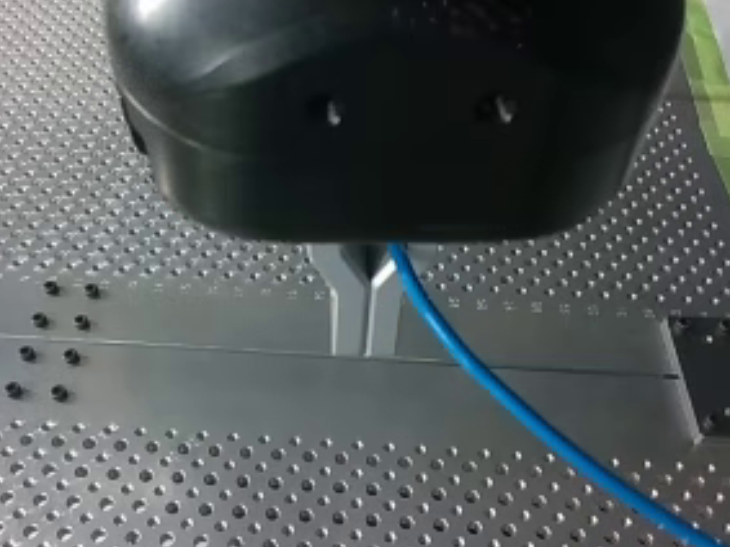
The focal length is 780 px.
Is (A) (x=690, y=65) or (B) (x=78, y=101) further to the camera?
(A) (x=690, y=65)

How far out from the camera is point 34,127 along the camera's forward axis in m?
0.685

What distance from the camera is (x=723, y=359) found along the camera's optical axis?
22.03 inches

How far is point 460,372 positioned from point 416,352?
0.033 m

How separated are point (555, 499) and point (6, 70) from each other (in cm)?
62.1

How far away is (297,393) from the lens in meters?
0.518

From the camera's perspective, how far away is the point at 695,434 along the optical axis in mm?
520

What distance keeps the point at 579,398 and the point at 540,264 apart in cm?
12.2

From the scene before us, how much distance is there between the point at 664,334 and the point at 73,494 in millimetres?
415

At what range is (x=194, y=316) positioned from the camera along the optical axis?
1.821ft

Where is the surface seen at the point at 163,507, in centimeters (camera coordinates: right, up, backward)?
(-12.0, -13.9, -45.5)

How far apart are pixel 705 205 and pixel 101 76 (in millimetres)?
550

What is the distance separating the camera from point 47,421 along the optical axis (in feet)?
1.600

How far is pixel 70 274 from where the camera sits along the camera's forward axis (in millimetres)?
573

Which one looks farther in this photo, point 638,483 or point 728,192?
point 728,192

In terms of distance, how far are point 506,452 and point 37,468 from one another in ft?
0.962

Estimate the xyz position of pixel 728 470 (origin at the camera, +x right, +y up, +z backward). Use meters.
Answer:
(0.226, -0.124, -0.505)

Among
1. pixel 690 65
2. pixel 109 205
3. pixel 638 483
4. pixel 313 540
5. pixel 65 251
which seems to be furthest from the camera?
pixel 690 65

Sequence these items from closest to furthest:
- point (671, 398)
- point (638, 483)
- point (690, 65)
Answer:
point (638, 483)
point (671, 398)
point (690, 65)

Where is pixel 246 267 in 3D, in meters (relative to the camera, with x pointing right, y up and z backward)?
(-0.090, 0.005, -0.592)

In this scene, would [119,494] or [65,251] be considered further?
[65,251]

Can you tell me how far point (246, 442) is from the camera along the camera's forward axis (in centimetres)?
48.9

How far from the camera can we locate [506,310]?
1.900 ft
